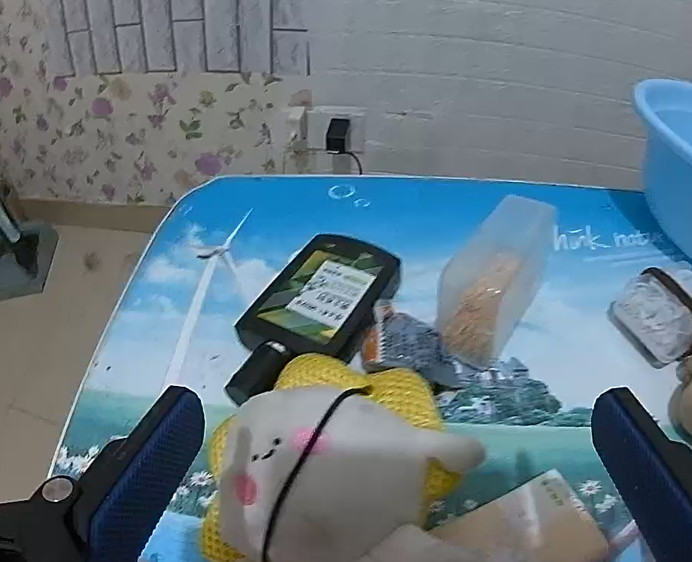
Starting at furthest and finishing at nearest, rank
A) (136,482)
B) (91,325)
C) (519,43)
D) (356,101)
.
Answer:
1. (91,325)
2. (356,101)
3. (519,43)
4. (136,482)

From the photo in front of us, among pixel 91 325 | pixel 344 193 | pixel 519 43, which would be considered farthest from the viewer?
pixel 91 325

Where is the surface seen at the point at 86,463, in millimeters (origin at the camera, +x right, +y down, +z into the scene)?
(-138, 96, 202)

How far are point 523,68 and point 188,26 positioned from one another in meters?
0.650

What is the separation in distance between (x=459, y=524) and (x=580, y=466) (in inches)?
3.00

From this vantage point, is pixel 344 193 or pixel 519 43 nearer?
pixel 344 193

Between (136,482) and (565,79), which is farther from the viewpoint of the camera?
(565,79)

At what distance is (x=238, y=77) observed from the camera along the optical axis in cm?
84.3

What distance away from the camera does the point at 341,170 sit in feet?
3.168

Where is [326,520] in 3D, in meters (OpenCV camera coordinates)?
(-0.007, 0.072, 0.126)

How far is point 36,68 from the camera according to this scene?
87.0 centimetres

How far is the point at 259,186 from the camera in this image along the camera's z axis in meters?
0.372

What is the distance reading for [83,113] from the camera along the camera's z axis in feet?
3.131

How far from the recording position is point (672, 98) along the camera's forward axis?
34.1 cm

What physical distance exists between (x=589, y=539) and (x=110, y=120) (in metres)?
1.157

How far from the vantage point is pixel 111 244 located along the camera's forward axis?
3.818 feet

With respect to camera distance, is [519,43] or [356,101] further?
[356,101]

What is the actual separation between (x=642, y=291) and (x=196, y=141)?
95.4cm

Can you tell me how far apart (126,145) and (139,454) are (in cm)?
111.2

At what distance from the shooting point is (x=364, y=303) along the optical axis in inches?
9.67

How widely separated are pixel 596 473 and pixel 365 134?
31.84 inches

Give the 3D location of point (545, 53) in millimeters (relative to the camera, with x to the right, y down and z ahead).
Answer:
(351, -407, 697)

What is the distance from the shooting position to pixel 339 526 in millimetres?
126
